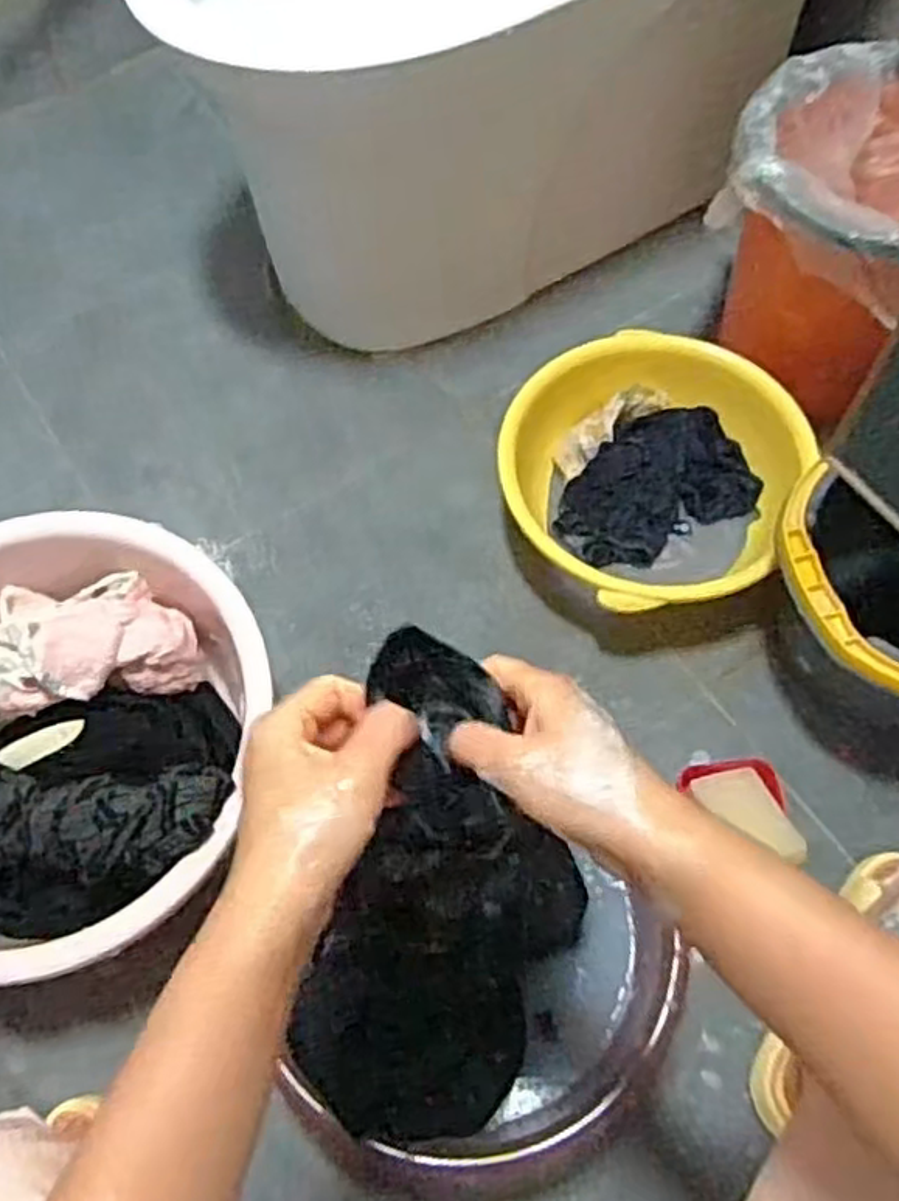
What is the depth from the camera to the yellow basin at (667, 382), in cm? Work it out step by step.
Opposite edges: (495, 456), (820, 456)
True size parallel to the image plane ≈ 33.5 cm
Apparent size = 820 - 495 = 325 px
Focal length ≈ 970 px
Distance = focal length * true size / apparent size = 970 * 33.5 / 325 = 100.0 cm
